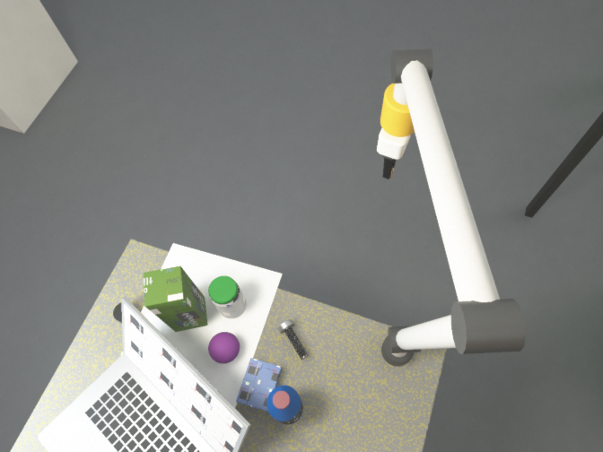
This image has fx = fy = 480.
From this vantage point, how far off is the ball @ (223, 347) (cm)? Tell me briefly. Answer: Close to 100.0 centimeters.
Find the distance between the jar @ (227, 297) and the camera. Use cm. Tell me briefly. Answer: The jar @ (227, 297) sits about 98.7 centimeters away.
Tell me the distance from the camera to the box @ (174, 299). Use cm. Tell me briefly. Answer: I'd estimate 90.5 centimeters.
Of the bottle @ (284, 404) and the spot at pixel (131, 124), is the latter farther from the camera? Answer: Yes.
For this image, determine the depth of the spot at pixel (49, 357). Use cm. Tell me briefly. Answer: It's about 194.4 centimeters away.
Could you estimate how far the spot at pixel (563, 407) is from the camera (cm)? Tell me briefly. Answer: The spot at pixel (563, 407) sits about 176.3 centimeters away.
